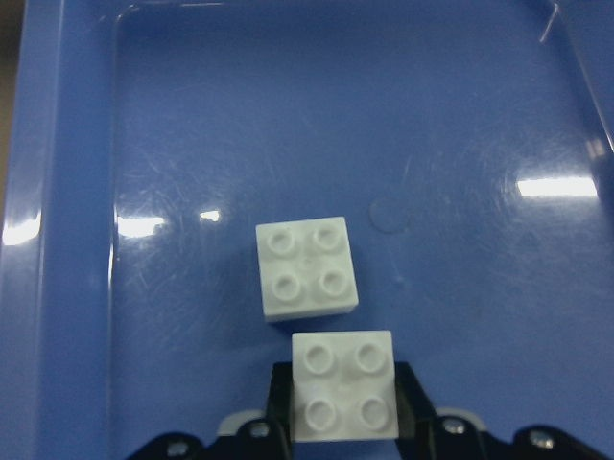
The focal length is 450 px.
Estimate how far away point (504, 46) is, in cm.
21.7
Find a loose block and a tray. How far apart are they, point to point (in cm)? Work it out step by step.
Loose block: pixel (307, 267), depth ≈ 15.5 cm
Tray: pixel (67, 192), depth ≈ 15.7 cm
Gap across the image ≈ 8.8 cm
Depth gap = 15.7 - 15.5 = 0.2 cm
Distance = √(gap across the image² + depth gap²) = √(8.8² + 0.2²) = 8.8 cm
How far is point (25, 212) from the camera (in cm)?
14.4
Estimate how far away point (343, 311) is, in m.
0.166
